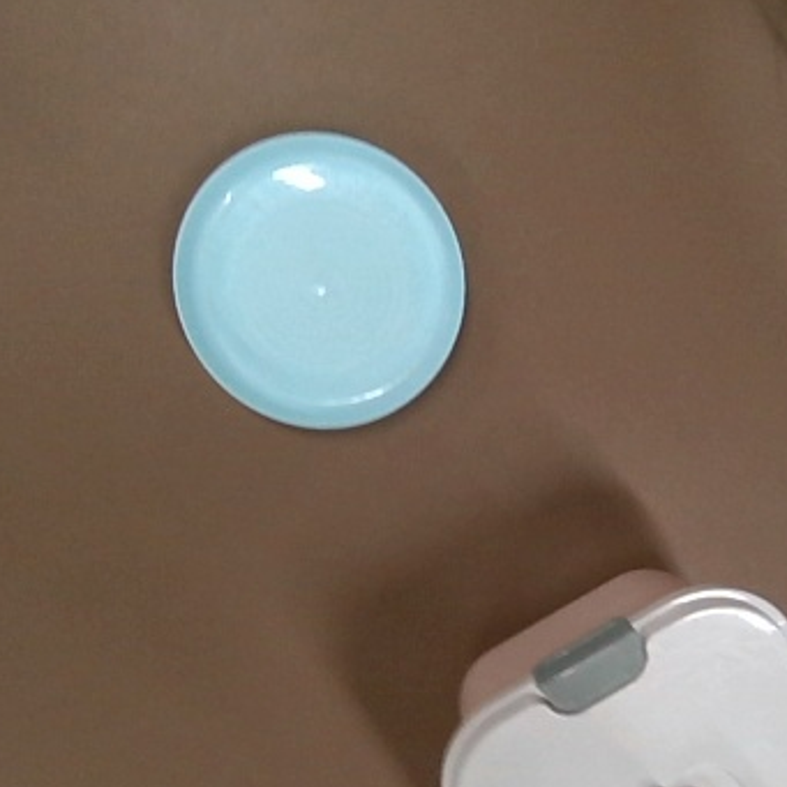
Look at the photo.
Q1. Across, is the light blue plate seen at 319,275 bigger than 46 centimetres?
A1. no

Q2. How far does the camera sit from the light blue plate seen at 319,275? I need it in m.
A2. 0.590 metres

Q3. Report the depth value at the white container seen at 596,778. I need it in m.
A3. 0.541 metres

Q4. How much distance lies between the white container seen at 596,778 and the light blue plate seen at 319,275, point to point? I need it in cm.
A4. 36.8 centimetres

